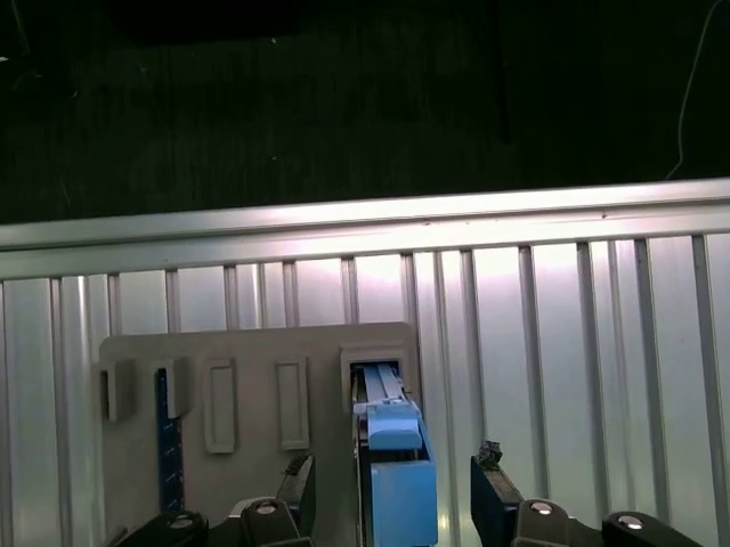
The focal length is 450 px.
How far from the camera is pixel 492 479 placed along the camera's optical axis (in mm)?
121

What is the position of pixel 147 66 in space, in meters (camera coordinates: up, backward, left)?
(0.532, -1.120, 0.545)

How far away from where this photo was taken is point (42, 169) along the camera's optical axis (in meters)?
1.116

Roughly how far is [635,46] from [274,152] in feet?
3.176

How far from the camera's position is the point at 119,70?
1119 millimetres

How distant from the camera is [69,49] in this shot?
3.670 ft

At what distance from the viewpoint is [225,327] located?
0.981 feet

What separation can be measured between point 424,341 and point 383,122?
0.928m

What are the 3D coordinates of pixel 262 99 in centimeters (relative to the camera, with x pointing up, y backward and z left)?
(44.7, -112.1, 25.5)

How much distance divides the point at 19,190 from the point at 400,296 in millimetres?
1225

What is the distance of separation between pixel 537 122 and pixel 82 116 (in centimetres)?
114.4

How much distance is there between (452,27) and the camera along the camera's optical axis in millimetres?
1135

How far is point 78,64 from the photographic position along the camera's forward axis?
111.8cm

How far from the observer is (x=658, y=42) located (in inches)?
45.44

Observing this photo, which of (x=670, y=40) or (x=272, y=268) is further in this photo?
(x=670, y=40)

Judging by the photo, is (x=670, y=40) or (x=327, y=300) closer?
(x=327, y=300)

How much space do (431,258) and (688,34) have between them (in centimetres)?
132.0

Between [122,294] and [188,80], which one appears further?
[188,80]

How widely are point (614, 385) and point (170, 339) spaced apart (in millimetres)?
296

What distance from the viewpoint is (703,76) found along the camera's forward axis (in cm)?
115.5

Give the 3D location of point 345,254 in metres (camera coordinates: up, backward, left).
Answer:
(0.016, -0.303, 0.014)
